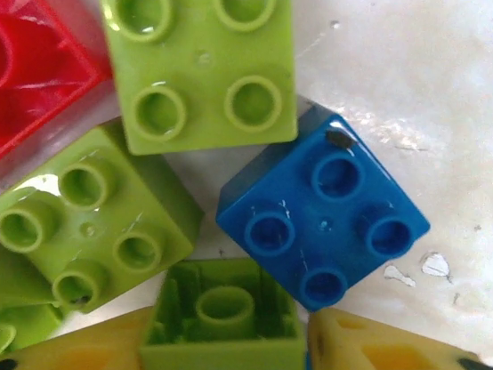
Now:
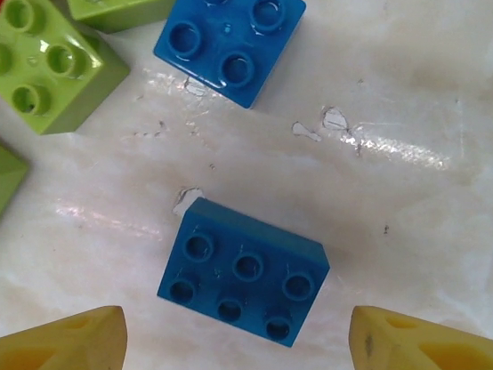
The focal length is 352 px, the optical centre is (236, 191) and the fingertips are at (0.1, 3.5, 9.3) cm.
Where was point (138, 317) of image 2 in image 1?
out of view
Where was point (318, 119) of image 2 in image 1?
[416, 263]
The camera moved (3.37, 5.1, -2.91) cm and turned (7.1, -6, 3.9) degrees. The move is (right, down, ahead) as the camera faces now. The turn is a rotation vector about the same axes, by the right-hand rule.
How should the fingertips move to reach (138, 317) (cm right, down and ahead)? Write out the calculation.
In image 1: out of view, so can't triangulate
Depth ≈ 14.0 cm
Right of the camera = (x - centre x) · depth / focal length = (138 - 236) · 14.0 / 352 = -3.9 cm
Down from the camera = (y - centre y) · depth / focal length = (317 - 191) · 14.0 / 352 = 5.0 cm
Offset = (right, down, depth) - fingertips = (-3.9, 5.0, 14.0) - (0.1, 3.5, 9.3) = (-4.0, 1.5, 4.7) cm
Between the fingers? no
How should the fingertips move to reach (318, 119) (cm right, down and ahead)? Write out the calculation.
In image 1: (416, 263)
Lens distortion: small
With the camera's turn undone = (416, 263) rotated by (-7.1, 6, -3.9) degrees = (479, 301)
Parallax in y = 301 - 119 = 182 px
Pixels from centre = 301 - 191 = 110 px
Depth = (focal length · move down - pixels from centre · move ahead) / parallax = (352 · 5.1 - 110 · (-2.91)) / 182 = (1795.2 - (-320.1)) / 182 = 2115.3 / 182 = 11.6 cm
Right of the camera = (x - centre x) · depth / focal length = (318 - 236) · 11.6 / 352 = 2.7 cm
Down from the camera = (y - centre y) · depth / focal length = (119 - 191) · 11.6 / 352 = -2.4 cm
Offset = (right, down, depth) - fingertips = (2.7, -2.4, 11.6) - (0.1, 3.5, 9.3) = (2.6, -5.9, 2.3) cm
Between the fingers? no
